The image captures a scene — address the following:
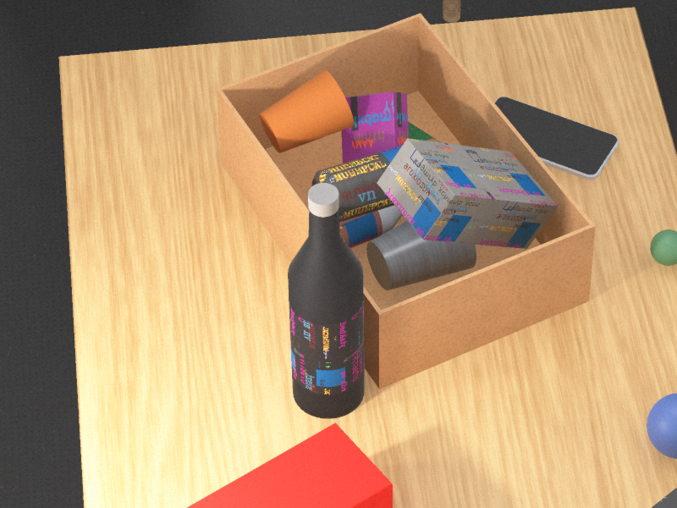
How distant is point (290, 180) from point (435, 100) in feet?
0.66

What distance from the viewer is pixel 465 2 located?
163.42 inches

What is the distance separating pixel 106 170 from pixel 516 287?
525 mm

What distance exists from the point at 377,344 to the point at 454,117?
0.38 meters

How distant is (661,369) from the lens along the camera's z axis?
2764 mm

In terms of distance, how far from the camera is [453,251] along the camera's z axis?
2.80 m

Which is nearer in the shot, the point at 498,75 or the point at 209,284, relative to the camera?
the point at 209,284

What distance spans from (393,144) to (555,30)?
13.86 inches

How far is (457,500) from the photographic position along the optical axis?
2.65m

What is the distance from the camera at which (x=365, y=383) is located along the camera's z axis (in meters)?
2.76

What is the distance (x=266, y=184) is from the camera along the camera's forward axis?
285.0cm

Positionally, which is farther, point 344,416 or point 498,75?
point 498,75

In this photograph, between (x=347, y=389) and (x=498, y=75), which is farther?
(x=498, y=75)

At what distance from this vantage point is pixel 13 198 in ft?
12.70

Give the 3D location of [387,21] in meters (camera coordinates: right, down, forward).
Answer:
(0.077, -0.369, 4.124)

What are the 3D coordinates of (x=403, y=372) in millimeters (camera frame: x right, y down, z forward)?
(69, 125, 2752)

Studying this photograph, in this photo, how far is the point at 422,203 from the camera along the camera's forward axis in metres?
2.70
